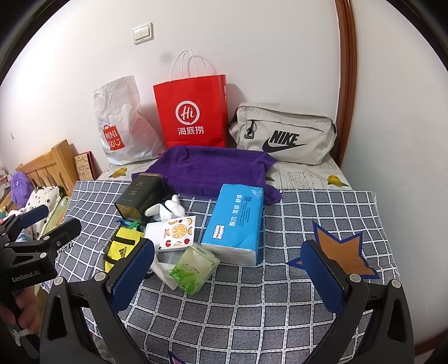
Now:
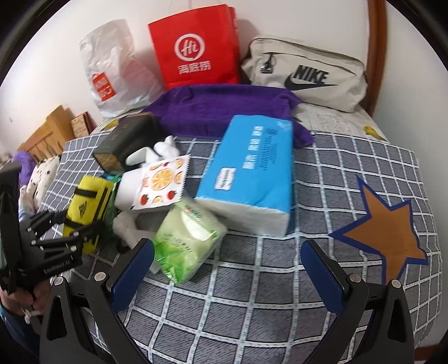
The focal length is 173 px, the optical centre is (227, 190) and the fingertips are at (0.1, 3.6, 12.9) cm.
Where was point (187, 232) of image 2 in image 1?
[196, 262]
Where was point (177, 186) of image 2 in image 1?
[190, 236]
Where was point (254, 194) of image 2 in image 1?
[235, 241]
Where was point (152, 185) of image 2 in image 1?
[173, 234]
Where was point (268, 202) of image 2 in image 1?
[243, 245]
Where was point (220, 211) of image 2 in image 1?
[215, 251]
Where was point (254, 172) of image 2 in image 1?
[235, 228]
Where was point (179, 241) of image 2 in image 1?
[192, 267]
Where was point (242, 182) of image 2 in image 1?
[228, 234]
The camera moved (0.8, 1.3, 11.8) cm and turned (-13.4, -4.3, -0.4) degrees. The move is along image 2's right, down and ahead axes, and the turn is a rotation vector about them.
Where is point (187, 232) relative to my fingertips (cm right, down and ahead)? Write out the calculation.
In image 1: (196, 262)
Lens distortion: small
Corrected for the turn = (196, 262) rotated by (13.4, 4.3, 0.4) degrees = (211, 217)
Shift in x = 211 - 187 = 24 px
Pixels from centre = 211 - 227 = -16 px
Depth = (focal length × move right - pixels from centre × move ahead) / shift = (173 × 0.8 - (-16) × 11.8) / 24 = (138.4 - (-188.8)) / 24 = 327.2 / 24 = 13.6 cm
Right of the camera ≈ -3.3 cm
Down from the camera ≈ 3.4 cm
From the fingertips = (right, down, depth) - fingertips = (-3.3, 3.4, 13.6) - (0.1, 3.6, 12.9) = (-3.4, -0.2, 0.7) cm
Would the fingertips close on that exact spot? maybe
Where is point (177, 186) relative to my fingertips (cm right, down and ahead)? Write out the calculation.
In image 1: (190, 236)
Lens distortion: small
Corrected for the turn = (190, 236) rotated by (13.4, 4.3, 0.4) degrees = (204, 194)
Shift in x = 204 - 177 = 27 px
Pixels from centre = 204 - 227 = -23 px
Depth = (focal length × move right - pixels from centre × move ahead) / shift = (173 × 0.8 - (-23) × 11.8) / 27 = (138.4 - (-271.4)) / 27 = 409.8 / 27 = 15.2 cm
Right of the camera = (x - centre x) × depth / focal length = (177 - 227) × 15.2 / 173 = -4.4 cm
Down from the camera = (y - centre y) × depth / focal length = (186 - 190) × 15.2 / 173 = -0.4 cm
From the fingertips = (right, down, depth) - fingertips = (-4.4, -0.4, 15.2) - (0.1, 3.6, 12.9) = (-4.5, -4.0, 2.3) cm
Would the fingertips close on that exact spot? no
